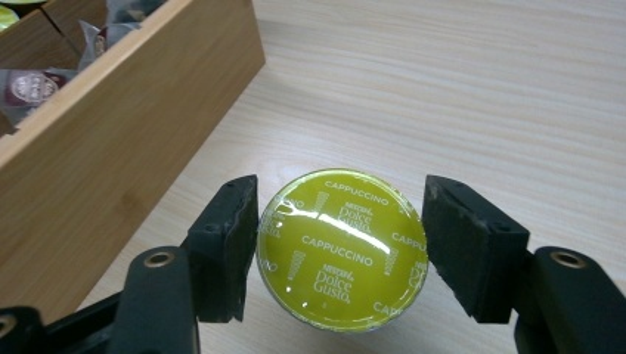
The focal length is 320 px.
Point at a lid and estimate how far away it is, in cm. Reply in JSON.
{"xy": [341, 257], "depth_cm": 8.3}
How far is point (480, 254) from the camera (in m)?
0.068
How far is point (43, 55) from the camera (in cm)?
17.7
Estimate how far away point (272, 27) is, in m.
0.277
